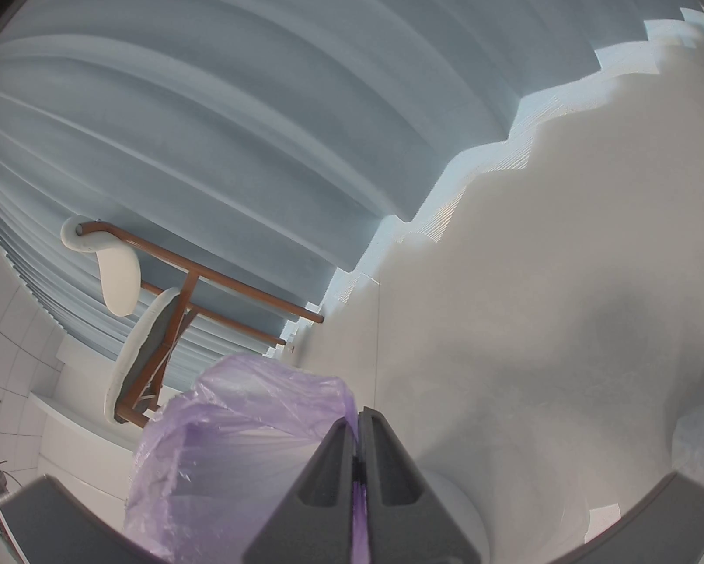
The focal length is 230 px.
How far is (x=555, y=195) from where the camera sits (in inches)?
8.61

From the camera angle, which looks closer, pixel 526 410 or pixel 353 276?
pixel 526 410

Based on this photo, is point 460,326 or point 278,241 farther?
point 278,241

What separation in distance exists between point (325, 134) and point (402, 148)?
0.467ft

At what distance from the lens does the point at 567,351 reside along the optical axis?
0.480 feet

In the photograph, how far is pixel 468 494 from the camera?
0.147 metres

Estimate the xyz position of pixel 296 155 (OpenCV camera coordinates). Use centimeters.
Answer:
(-11.7, -26.4, 43.7)

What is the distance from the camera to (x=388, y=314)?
412 mm

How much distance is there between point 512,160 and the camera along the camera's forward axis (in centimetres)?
31.0

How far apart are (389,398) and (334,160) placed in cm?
38.8

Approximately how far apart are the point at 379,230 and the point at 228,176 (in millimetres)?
360

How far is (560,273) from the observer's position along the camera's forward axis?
0.598 ft

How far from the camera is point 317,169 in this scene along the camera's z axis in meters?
0.459

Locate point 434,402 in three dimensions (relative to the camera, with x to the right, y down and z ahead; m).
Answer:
(0.101, 0.145, 0.242)

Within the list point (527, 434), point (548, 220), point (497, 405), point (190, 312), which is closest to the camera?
point (527, 434)

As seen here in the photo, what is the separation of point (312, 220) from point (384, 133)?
0.230 meters

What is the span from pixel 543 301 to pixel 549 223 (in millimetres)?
104

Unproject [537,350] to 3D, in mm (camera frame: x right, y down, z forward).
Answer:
(179, 63, 172)

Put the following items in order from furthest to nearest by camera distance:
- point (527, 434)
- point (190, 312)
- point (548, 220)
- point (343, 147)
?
point (190, 312) > point (343, 147) > point (548, 220) > point (527, 434)

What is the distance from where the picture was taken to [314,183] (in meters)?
0.475

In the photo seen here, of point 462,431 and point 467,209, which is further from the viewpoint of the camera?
point 467,209

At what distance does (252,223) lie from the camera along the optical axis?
56.4 cm

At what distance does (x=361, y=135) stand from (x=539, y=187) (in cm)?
29.0
